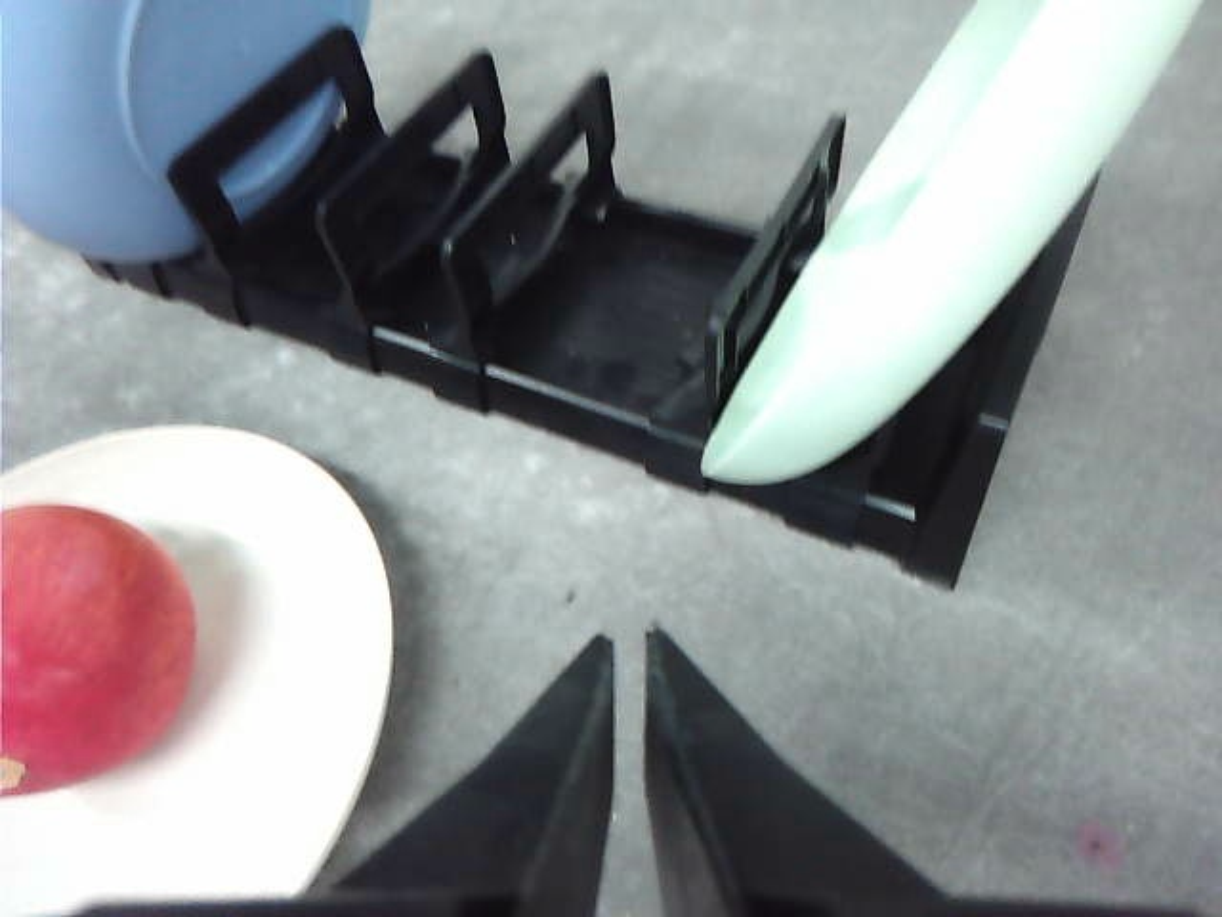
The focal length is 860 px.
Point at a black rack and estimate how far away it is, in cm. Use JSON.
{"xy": [592, 314], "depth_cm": 34.3}
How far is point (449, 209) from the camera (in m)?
0.365
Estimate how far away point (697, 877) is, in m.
0.080
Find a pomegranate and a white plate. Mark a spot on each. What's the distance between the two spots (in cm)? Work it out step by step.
Pomegranate: at (96, 612), depth ≈ 23.0 cm
White plate: at (235, 810), depth ≈ 24.9 cm
Difference in the image plane ≈ 6.7 cm
Depth difference = 24.9 − 23.0 = 1.9 cm
Total distance = √(difference in the image plane² + depth difference²) = √(6.7² + 1.9²) = 7.0 cm
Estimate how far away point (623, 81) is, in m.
0.452
